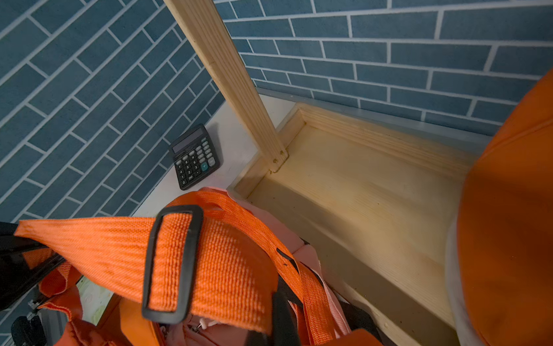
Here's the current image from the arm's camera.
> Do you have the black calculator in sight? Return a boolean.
True
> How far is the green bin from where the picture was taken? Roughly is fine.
Green bin not visible.
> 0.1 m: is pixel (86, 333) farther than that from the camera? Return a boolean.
True
